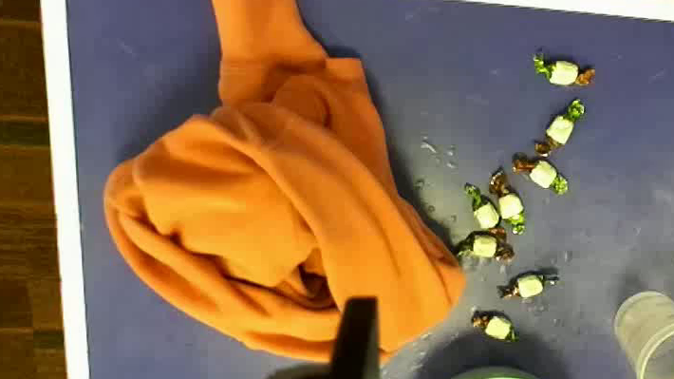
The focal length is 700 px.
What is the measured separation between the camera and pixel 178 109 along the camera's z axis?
65.2 cm

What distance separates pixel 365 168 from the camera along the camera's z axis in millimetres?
539

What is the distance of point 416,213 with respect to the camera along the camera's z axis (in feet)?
2.168

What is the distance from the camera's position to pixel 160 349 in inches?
27.94

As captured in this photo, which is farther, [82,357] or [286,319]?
[82,357]

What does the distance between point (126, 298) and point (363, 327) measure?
0.603m

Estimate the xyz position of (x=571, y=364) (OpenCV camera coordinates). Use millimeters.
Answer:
(243, 181, 686)

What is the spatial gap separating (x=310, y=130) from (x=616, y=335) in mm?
384

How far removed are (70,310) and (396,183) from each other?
1.103 feet

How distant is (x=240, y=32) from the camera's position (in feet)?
1.948

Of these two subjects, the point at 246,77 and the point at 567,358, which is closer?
the point at 246,77

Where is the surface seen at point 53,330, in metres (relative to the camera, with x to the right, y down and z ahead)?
(-0.592, 0.301, 1.550)

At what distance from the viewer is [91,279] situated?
2.285ft

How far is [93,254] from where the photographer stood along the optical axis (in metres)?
0.690

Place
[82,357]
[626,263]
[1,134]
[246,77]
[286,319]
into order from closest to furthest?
1. [286,319]
2. [246,77]
3. [626,263]
4. [82,357]
5. [1,134]

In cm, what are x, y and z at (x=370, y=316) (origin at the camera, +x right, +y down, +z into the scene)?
(0.7, 2.7, 14.4)

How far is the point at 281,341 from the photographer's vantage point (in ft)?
1.917

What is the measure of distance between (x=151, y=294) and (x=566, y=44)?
0.456 meters

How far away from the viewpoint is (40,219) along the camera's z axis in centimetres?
149.7

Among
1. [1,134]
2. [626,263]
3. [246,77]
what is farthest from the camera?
[1,134]

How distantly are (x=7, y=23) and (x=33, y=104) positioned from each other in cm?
14.9

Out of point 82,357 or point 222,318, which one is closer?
point 222,318

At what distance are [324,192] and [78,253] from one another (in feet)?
0.981
